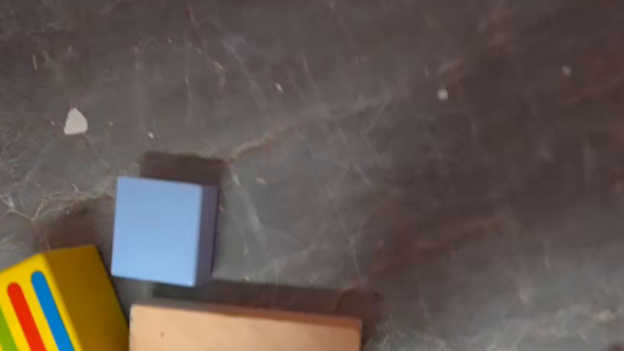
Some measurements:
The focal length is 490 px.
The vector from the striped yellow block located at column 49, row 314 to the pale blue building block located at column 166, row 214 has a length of 4cm.
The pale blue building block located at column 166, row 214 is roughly 3cm across.
